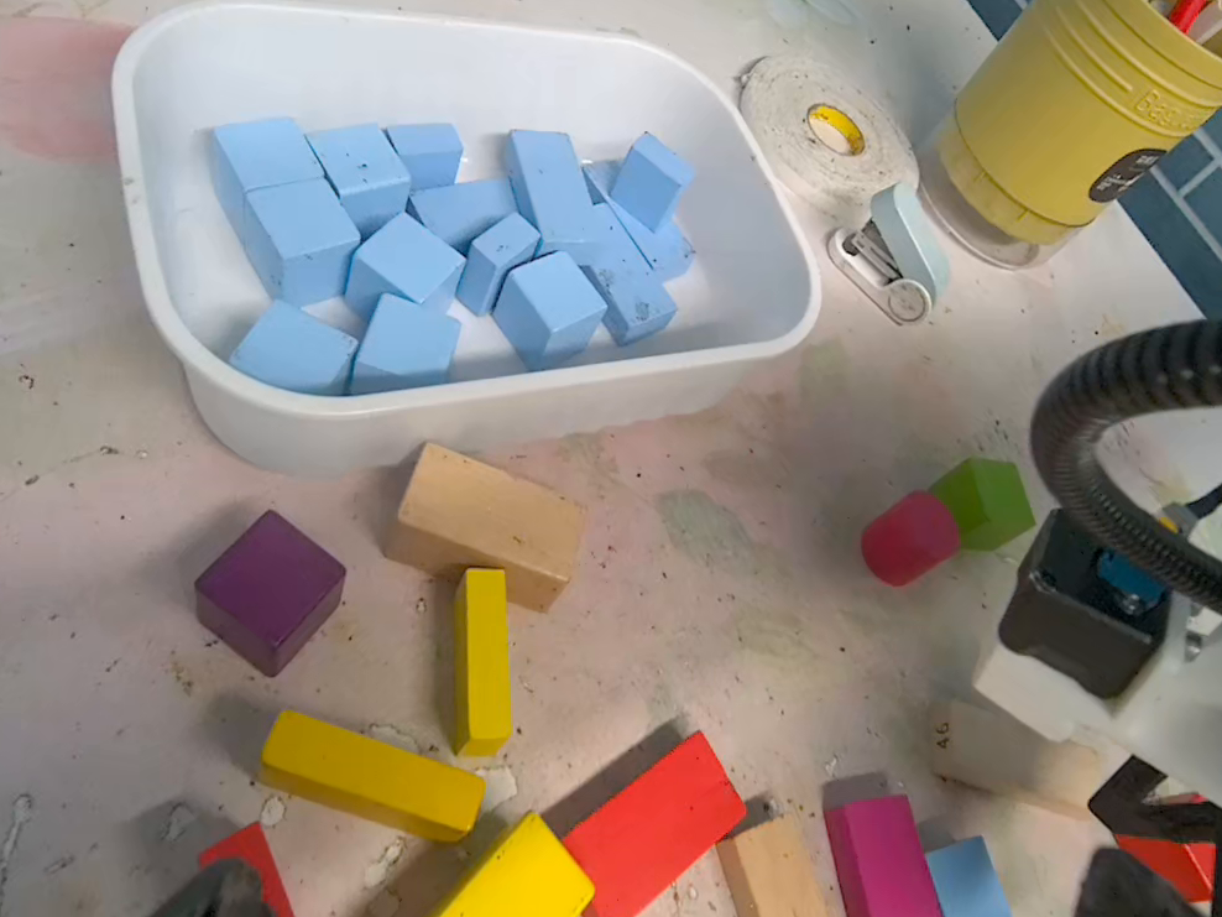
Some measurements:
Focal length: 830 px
width of the purple cube at (269, 589): 3.3 cm
est. distance the white tray at (236, 57) to the tape roll at (830, 135): 33.5 cm
